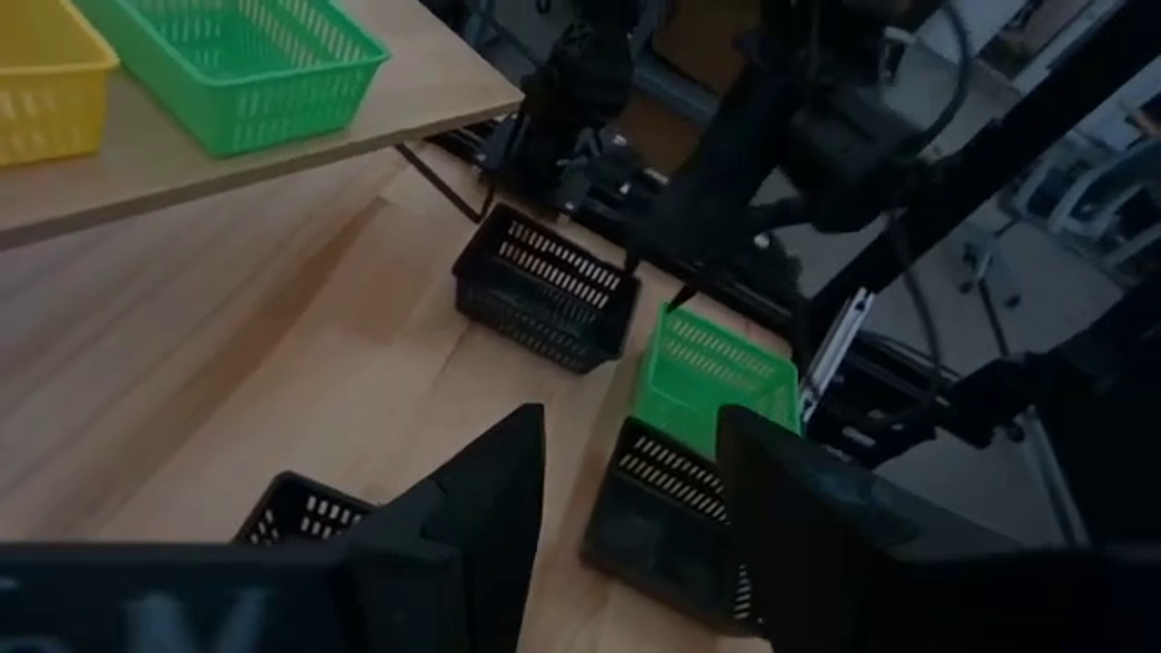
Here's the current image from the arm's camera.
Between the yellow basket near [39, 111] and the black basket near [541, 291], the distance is 0.381m.
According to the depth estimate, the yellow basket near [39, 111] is 0.248m from the camera.
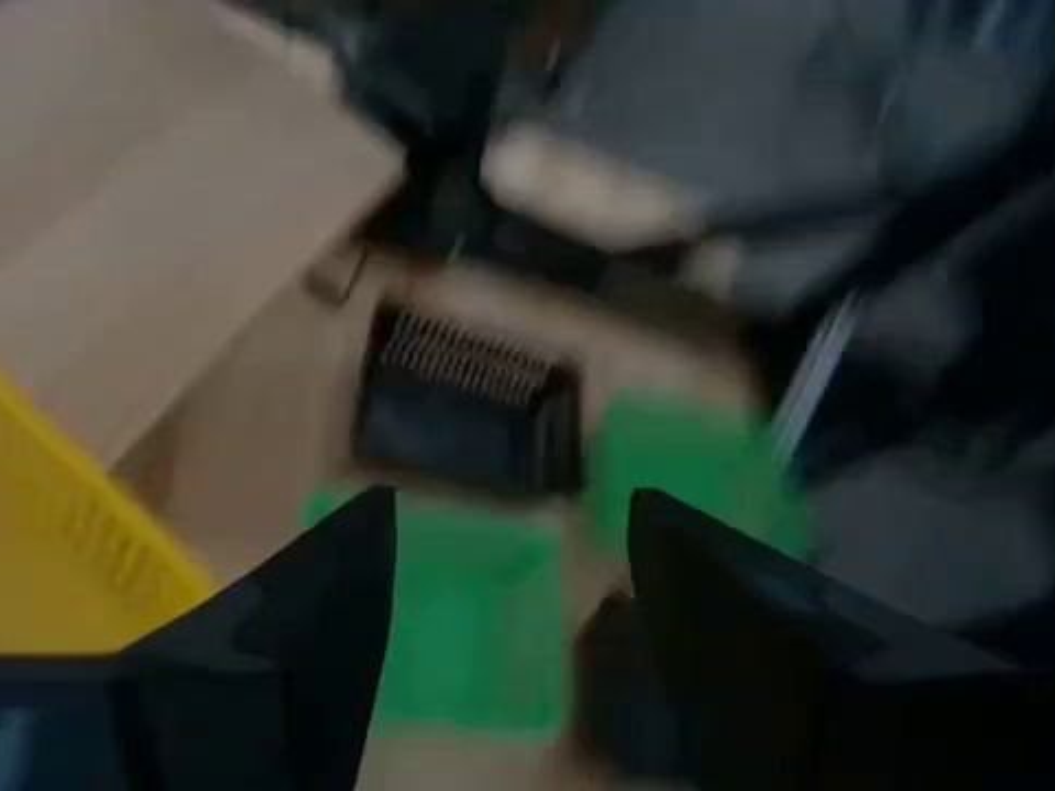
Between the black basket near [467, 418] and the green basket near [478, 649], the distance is 0.155m.
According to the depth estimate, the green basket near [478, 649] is 0.429m from the camera.
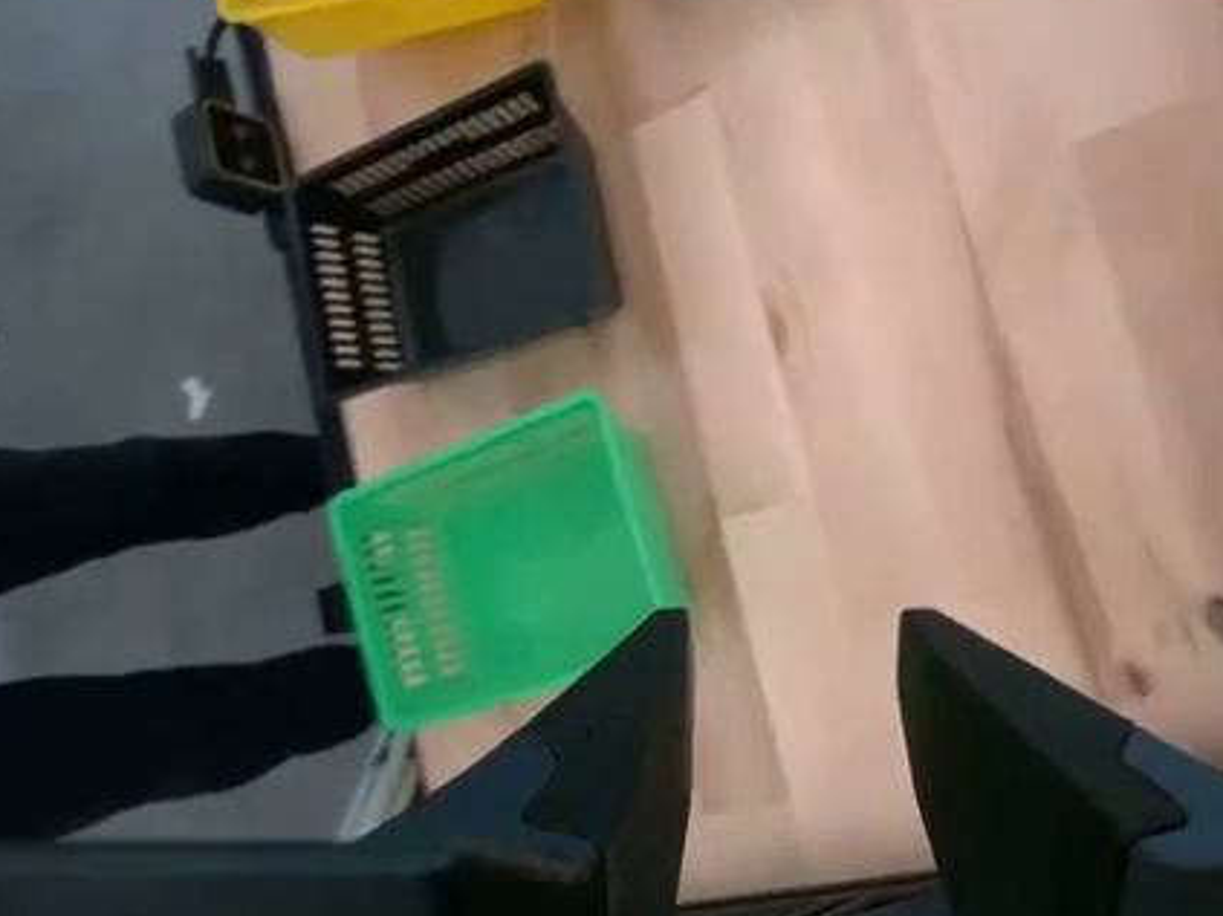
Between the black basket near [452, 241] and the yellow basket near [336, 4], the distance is 0.121m.
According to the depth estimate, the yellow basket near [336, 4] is 0.444m from the camera.
